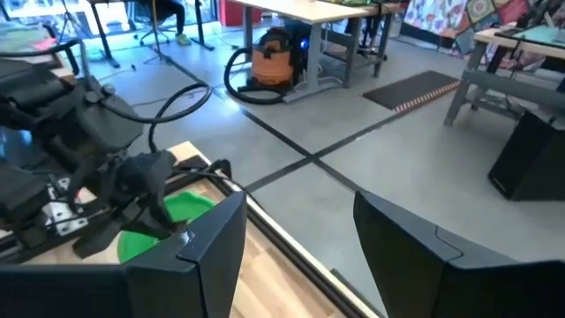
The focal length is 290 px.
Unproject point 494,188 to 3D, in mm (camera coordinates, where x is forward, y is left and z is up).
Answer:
(2042, -1535, -224)

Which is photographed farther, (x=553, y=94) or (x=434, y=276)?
(x=553, y=94)

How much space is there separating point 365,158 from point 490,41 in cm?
123.6

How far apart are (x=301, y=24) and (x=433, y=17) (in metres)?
2.729

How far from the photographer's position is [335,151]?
2.349 m

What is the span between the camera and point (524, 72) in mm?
3752

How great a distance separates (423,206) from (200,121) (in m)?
1.986

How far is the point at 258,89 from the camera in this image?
10.590 feet

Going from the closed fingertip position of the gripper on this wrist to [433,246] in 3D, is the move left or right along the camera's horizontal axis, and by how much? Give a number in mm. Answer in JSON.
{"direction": "right", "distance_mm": 24}

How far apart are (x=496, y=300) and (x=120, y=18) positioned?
5267mm

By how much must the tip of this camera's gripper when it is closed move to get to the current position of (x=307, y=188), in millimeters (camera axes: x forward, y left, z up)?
(1872, -170, -195)

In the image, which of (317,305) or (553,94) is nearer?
(317,305)

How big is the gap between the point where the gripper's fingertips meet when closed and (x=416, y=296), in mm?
48

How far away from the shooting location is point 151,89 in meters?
3.212

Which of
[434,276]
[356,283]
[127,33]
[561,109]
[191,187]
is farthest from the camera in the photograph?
[127,33]

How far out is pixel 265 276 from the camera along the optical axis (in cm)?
54.2

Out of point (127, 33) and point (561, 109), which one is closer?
point (561, 109)

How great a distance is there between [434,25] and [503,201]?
12.230 feet

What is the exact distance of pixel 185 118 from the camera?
2714 mm

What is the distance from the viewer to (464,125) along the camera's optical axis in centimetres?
275.1

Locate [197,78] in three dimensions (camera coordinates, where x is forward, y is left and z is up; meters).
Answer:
(3.502, 1.028, 0.968)

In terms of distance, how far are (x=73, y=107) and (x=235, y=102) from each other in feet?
9.210

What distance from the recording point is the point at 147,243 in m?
0.496

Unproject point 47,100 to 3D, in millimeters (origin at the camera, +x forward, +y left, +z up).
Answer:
(323, 266, 65)

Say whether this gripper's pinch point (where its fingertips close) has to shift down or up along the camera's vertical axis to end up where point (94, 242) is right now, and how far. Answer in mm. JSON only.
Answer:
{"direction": "down", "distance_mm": 78}

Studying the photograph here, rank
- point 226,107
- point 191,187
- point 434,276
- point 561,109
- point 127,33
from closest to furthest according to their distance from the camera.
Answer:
1. point 434,276
2. point 191,187
3. point 561,109
4. point 226,107
5. point 127,33

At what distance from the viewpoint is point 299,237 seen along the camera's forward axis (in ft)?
5.416
